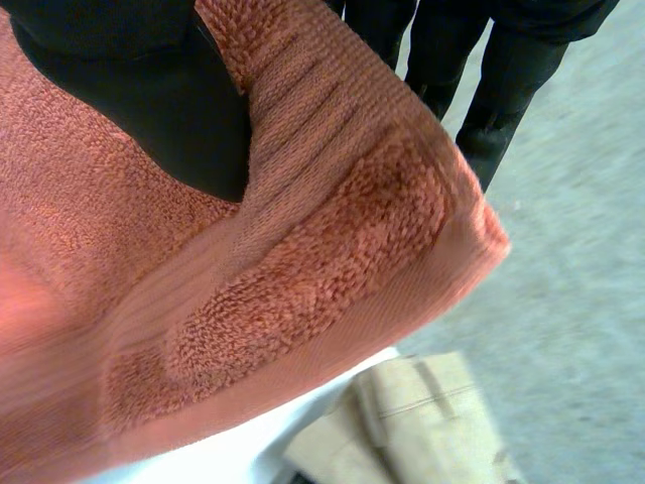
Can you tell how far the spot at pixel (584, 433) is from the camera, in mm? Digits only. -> 584
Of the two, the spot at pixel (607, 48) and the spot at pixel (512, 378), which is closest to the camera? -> spot at pixel (607, 48)
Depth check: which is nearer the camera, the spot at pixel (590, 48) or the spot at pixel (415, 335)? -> spot at pixel (590, 48)
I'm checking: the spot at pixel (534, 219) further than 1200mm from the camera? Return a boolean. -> False
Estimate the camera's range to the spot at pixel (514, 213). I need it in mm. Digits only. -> 586
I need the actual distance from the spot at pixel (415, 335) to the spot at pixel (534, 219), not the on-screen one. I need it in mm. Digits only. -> 264
